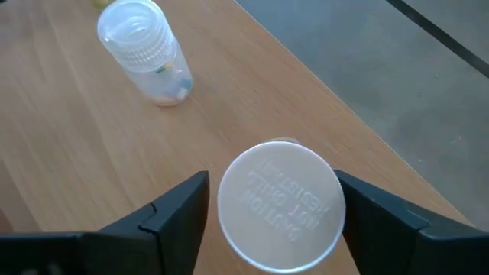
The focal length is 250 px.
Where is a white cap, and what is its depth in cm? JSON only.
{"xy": [280, 198], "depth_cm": 8.7}
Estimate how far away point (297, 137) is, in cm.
16.3
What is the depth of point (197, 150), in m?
0.16
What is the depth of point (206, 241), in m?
0.14
